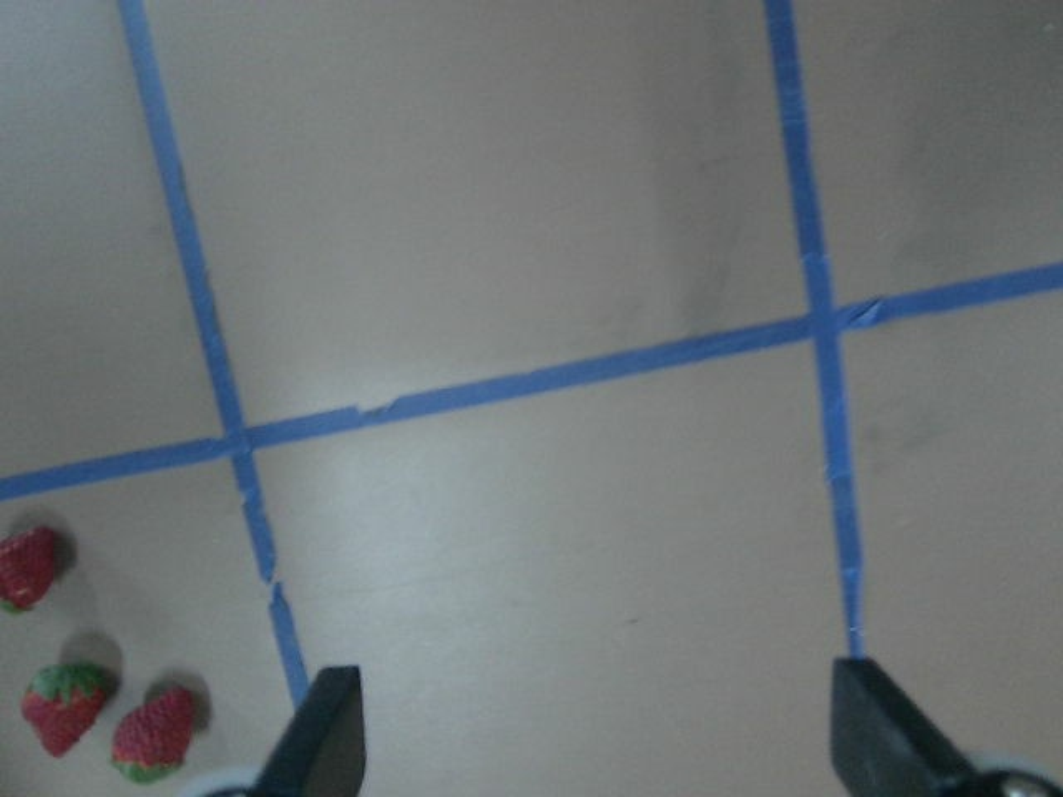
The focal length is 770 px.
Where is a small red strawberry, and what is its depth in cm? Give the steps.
Position in the image: (63, 698)
Edges: (38, 673), (90, 725)
Size in pixels = √((90 - 38)² + (725 - 673)²) = 74 px
True size ≈ 3.1 cm
Distance = focal length · true size / size in pixels = 770 · 3.1 / 74 = 32.3 cm
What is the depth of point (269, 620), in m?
0.340
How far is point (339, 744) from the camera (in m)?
0.129
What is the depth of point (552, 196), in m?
0.302
